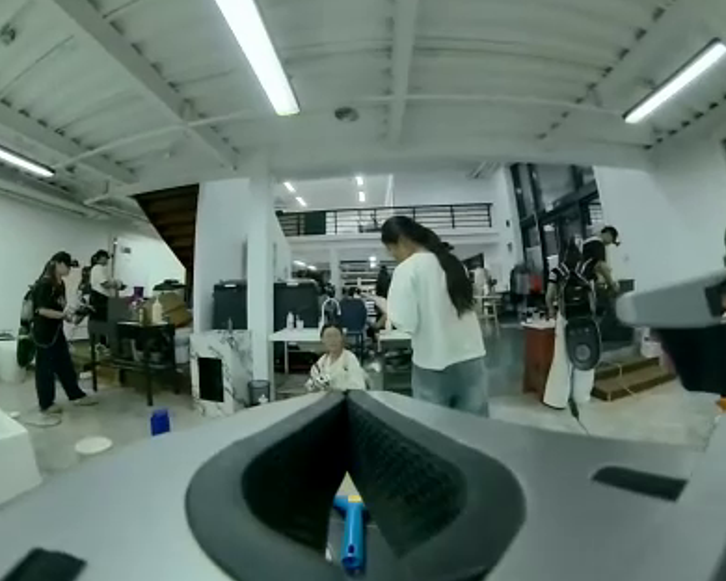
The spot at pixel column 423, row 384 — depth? About 1.257 m.
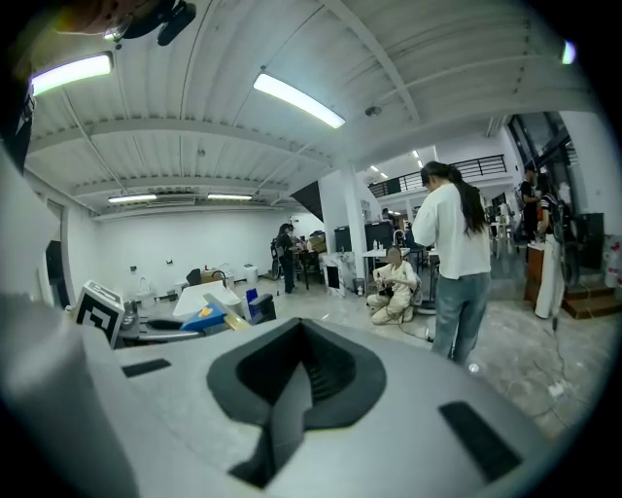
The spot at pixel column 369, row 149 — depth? About 2.169 m.
